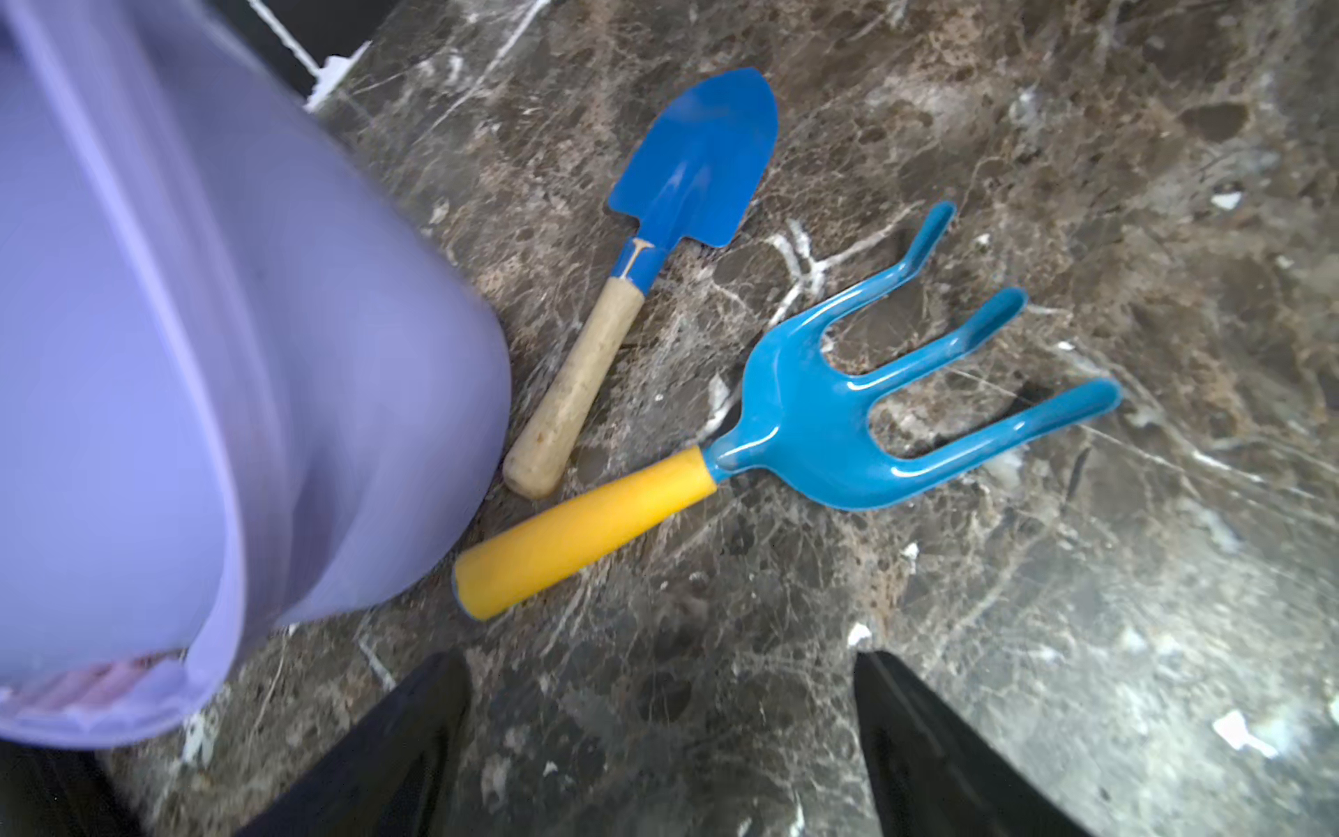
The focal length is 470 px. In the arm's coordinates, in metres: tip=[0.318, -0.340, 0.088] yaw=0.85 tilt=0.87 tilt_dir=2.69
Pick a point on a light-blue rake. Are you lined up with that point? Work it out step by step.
Light-blue rake: at (835, 420)
Going straight down, the gripper lands at: (723, 639)
Offset right in the picture ≈ 0.044 m
Offset up in the picture ≈ 0.067 m
Picture right, in the arm's axes = (cos(yaw), sin(yaw)) = (cos(0.85), sin(0.85)) = (0.660, 0.751)
Picture up, in the arm's axes = (-sin(yaw), cos(yaw)) = (-0.751, 0.660)
Move = offset right * picture right + offset up * picture up = 0.044 * (0.660, 0.751) + 0.067 * (-0.751, 0.660) = (-0.021, 0.077) m
Target = tip + move = (0.318, -0.340) + (-0.021, 0.077) = (0.297, -0.263) m
Distance to move = sqrt((-0.021)^2 + 0.077^2) = 0.080 m
Lined up (within 0.02 m)? 0.080 >= 0.02, so no
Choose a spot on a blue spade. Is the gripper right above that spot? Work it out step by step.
Blue spade: at (688, 165)
Going straight down, the gripper lands at: (723, 639)
Offset right in the picture ≈ -0.002 m
Offset up in the picture ≈ 0.182 m
Picture right, in the arm's axes = (cos(yaw), sin(yaw)) = (cos(0.85), sin(0.85)) = (0.660, 0.751)
Picture up, in the arm's axes = (-sin(yaw), cos(yaw)) = (-0.751, 0.660)
Move = offset right * picture right + offset up * picture up = -0.002 * (0.660, 0.751) + 0.182 * (-0.751, 0.660) = (-0.138, 0.119) m
Target = tip + move = (0.318, -0.340) + (-0.138, 0.119) = (0.180, -0.221) m
Distance to move = sqrt((-0.138)^2 + 0.119^2) = 0.182 m
Lined up (within 0.02 m)? 0.182 >= 0.02, so no
